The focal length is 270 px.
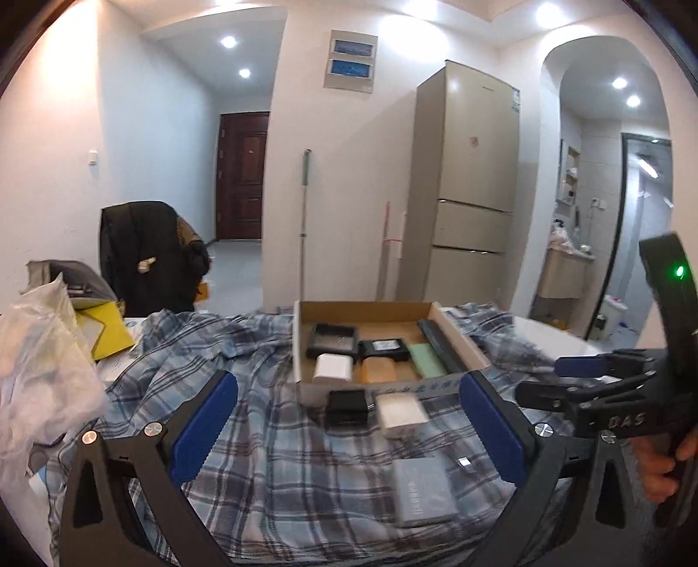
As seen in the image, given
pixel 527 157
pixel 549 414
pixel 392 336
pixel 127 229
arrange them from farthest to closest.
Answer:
pixel 527 157 > pixel 127 229 > pixel 392 336 > pixel 549 414

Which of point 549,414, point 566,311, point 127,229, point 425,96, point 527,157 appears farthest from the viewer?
point 566,311

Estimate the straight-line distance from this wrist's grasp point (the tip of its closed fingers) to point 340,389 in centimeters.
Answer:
14.7

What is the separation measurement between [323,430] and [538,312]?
2779 millimetres

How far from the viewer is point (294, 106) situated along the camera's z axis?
135.4 cm

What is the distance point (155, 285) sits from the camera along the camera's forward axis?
1.104 meters

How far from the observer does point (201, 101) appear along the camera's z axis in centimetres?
248.2

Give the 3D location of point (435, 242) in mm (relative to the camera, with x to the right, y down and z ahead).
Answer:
(452, -271, 1333)

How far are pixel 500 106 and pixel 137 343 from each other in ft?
5.806

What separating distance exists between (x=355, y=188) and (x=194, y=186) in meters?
2.621

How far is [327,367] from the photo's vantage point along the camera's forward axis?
11.89 inches

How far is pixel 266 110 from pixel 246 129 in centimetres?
44.9

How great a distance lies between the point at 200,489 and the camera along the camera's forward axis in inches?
6.12

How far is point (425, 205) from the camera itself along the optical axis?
4.605 feet

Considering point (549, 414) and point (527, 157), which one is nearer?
point (549, 414)

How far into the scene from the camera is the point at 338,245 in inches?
68.20

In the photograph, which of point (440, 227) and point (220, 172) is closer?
point (440, 227)

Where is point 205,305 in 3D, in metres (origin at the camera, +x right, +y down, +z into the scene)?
(-1.176, 0.093, 1.978)

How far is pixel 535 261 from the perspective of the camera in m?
1.550

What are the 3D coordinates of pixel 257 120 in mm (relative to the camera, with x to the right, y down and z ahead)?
(-1421, -2725, 3369)

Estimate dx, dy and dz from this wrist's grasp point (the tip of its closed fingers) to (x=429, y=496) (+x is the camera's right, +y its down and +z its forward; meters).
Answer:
(0.065, 0.125, 0.030)

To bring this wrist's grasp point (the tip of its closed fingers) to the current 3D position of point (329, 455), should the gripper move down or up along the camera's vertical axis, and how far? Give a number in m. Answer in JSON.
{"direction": "down", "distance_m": 0.114}

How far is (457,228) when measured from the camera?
1313 mm

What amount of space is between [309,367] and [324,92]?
1707 millimetres

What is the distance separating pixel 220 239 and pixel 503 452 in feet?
15.207

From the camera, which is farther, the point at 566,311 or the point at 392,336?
the point at 566,311

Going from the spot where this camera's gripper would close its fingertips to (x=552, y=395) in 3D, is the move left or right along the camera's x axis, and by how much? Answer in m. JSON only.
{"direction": "right", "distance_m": 0.129}
